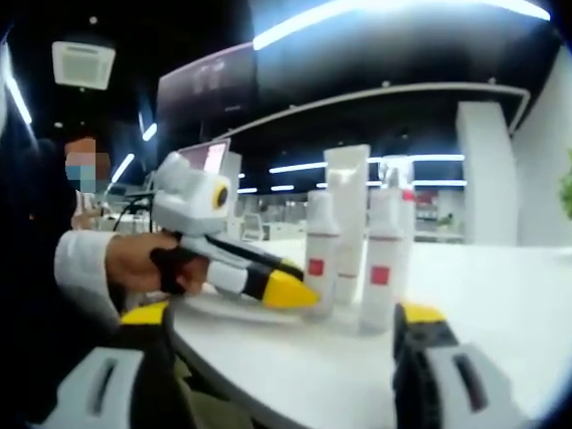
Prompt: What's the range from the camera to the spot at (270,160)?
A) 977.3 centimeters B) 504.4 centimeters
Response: B)

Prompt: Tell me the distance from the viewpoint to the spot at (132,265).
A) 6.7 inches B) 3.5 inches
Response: A)

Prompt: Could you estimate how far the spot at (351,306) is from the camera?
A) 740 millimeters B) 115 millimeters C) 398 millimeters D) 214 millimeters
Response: D)

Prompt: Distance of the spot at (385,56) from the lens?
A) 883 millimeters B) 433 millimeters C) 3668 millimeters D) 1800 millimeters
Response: D)

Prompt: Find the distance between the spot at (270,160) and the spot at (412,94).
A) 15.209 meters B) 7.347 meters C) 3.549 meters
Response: C)

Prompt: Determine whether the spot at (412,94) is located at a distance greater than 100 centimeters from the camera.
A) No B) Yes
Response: B)

